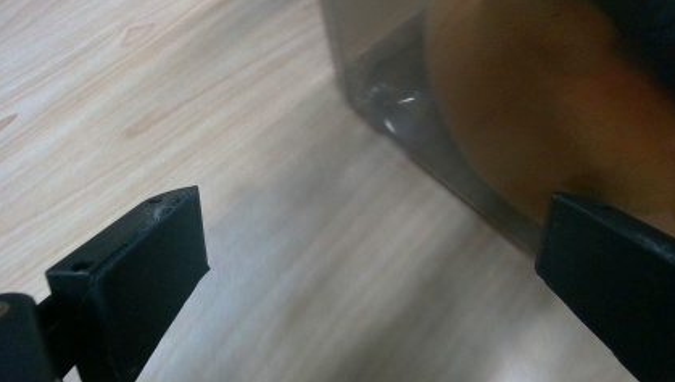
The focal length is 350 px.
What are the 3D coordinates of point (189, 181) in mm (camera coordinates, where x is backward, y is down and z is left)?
(-157, -4, 67)

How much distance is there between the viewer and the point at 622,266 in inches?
2.70

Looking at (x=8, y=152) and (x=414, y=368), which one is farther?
(x=8, y=152)

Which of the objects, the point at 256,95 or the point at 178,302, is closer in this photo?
the point at 178,302

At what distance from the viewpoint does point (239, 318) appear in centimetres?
13.2

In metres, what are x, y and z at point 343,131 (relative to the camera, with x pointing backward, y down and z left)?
(-0.163, -0.028, -0.003)

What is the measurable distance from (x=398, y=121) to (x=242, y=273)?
96 mm

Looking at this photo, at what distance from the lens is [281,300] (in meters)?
0.134

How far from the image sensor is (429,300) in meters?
0.131

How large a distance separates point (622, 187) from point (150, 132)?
182mm

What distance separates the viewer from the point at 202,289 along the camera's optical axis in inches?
5.41

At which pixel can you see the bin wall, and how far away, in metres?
(398, 116), 0.165 metres

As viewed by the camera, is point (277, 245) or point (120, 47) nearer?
point (277, 245)

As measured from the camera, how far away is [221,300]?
135mm

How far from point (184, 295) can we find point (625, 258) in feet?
0.311

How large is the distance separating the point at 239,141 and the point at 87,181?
7.2cm

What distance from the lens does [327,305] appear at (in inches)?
5.22

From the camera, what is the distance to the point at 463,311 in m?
0.129
